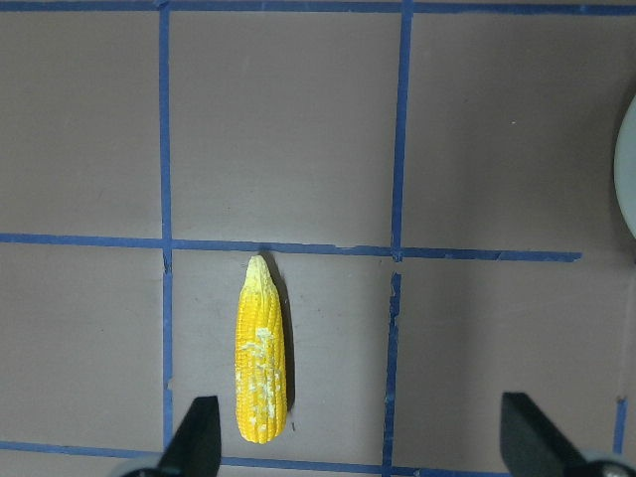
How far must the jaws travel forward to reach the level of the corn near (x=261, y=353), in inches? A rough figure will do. The fingertips would draw even with the corn near (x=261, y=353) after a forward move of 11 inches.
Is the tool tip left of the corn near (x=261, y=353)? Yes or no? No
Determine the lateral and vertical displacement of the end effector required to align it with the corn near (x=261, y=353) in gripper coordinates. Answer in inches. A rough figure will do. In the tool frame, pointing the fingers straight at the corn near (x=261, y=353) calls for a shift of 3 inches to the left and 3 inches down.
